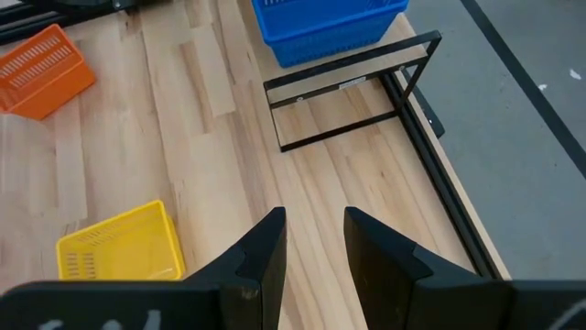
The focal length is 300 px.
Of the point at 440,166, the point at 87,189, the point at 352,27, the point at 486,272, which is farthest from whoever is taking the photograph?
the point at 87,189

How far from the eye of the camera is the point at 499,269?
0.397m

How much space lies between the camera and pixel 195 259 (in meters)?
0.438

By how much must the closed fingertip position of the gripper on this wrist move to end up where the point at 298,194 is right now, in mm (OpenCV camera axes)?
(2, 25, 351)

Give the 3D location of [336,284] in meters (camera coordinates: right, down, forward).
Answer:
(0.065, 0.165, 0.416)

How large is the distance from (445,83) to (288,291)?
4.550 ft

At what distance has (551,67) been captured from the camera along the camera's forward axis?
1.425m

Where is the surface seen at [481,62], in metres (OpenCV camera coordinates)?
(0.946, -0.514, 1.457)

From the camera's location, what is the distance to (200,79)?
54.1 cm

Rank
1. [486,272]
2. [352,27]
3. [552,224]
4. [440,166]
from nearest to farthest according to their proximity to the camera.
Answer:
[352,27], [486,272], [440,166], [552,224]

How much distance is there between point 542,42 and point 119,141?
1.918 meters

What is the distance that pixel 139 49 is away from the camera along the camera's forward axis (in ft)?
1.879

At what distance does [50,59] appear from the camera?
55.6cm

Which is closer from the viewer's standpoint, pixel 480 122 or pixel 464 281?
pixel 464 281

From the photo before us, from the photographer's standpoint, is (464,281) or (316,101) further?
(316,101)

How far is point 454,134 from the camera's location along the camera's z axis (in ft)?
4.405

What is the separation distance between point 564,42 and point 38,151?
2.116 metres

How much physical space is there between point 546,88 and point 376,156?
1.456m

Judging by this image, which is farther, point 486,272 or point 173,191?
point 173,191

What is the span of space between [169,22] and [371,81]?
1.354 ft

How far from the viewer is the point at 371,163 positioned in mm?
469

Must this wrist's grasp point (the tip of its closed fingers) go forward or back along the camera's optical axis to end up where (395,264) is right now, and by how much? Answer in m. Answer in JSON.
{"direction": "back", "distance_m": 0.042}

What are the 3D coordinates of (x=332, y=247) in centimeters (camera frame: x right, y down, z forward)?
(6.2, 11.7, 43.2)

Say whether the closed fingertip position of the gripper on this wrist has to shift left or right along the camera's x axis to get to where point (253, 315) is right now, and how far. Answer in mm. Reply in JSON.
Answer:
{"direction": "left", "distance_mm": 17}

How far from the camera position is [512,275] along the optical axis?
3.746 feet

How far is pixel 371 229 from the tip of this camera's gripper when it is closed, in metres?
0.028

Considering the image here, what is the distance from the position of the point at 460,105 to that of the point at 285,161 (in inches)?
49.07
